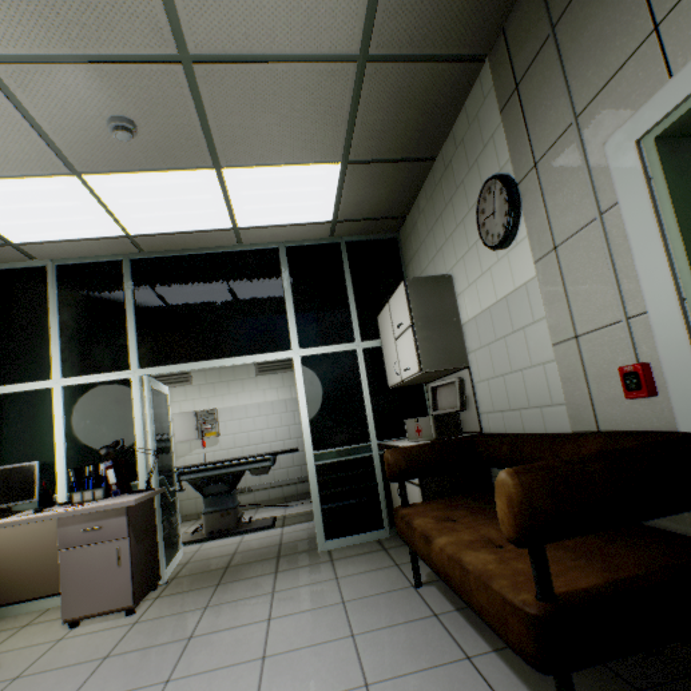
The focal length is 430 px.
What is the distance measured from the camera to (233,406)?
793 cm

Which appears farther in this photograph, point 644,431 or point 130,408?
point 130,408

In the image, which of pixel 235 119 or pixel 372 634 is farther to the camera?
pixel 235 119

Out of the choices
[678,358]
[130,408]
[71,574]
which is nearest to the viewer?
[678,358]

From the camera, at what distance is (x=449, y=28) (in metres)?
2.46

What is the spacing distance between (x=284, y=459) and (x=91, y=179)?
5.63 meters

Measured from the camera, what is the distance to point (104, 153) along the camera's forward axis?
310 cm

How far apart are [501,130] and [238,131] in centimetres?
176

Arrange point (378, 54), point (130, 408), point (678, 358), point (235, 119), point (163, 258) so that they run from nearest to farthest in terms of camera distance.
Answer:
point (678, 358) < point (378, 54) < point (235, 119) < point (130, 408) < point (163, 258)

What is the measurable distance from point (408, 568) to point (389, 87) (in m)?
3.49

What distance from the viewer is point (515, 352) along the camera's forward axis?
9.04 feet

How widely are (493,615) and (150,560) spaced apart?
132 inches

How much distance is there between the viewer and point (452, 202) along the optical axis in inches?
136

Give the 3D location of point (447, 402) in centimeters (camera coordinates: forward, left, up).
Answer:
(376, -91, -52)

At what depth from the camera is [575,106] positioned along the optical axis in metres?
1.99

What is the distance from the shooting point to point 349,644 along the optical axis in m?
2.30

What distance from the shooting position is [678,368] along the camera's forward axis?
61.6 inches

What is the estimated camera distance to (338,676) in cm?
202

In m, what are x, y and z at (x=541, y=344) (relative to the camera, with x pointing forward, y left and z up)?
(2.45, -1.15, 0.00)

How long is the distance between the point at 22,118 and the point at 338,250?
2.90 meters

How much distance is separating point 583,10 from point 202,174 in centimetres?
270

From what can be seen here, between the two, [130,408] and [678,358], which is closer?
[678,358]

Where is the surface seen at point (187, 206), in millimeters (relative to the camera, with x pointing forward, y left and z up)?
(3894, 1384, 1222)
